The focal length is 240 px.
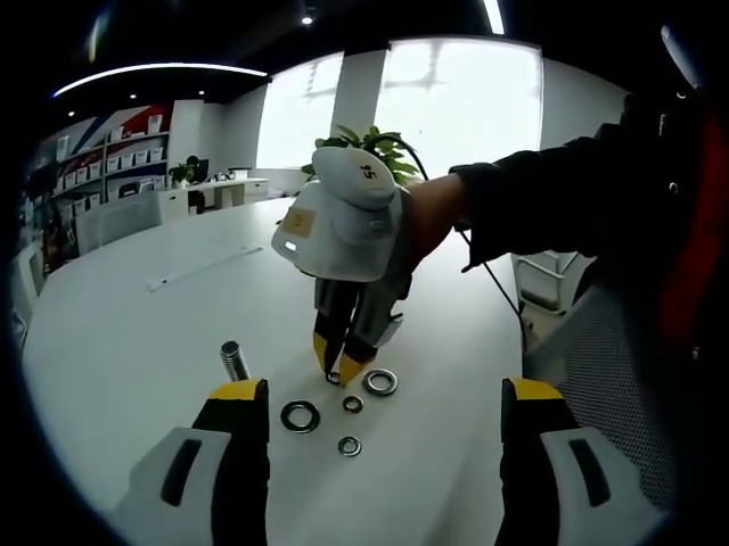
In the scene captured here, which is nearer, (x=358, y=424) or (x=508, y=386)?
(x=508, y=386)

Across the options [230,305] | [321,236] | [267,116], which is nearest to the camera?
[321,236]

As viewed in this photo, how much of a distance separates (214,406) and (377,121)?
2949 mm

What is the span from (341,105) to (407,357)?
320.6cm

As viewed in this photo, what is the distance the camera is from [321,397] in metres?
0.204

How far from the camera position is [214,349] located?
0.738 ft

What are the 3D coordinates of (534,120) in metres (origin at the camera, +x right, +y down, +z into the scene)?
(1.487, -1.524, 1.588)

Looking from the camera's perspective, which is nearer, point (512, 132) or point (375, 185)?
point (375, 185)

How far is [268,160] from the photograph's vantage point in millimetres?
3339

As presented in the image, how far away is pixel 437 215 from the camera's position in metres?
0.179

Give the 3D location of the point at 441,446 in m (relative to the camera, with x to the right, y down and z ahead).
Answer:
(0.053, 0.147, 0.168)

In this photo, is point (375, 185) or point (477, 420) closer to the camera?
point (375, 185)

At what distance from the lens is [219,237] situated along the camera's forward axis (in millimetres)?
568

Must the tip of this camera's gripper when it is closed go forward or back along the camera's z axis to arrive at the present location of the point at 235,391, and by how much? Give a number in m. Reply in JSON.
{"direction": "back", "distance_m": 0.033}

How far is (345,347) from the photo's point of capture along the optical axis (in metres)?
0.199

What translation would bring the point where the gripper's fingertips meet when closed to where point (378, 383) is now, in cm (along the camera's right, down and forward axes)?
(-0.5, 4.9, 11.4)

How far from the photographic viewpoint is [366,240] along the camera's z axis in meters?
0.112

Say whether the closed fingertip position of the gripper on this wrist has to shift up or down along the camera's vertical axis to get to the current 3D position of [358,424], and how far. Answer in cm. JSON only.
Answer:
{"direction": "down", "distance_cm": 7.0}

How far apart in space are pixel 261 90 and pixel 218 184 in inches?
92.66

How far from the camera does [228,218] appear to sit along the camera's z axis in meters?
0.756

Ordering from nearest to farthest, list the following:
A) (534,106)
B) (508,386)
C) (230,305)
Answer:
(508,386), (230,305), (534,106)

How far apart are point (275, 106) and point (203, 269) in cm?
406.3

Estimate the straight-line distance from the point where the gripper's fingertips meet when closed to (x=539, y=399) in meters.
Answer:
0.075

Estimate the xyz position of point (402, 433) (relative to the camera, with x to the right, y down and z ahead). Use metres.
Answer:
(0.020, 0.136, 0.179)

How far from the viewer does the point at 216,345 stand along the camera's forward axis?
0.763 ft

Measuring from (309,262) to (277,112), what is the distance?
425.5cm

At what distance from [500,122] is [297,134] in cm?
271.9
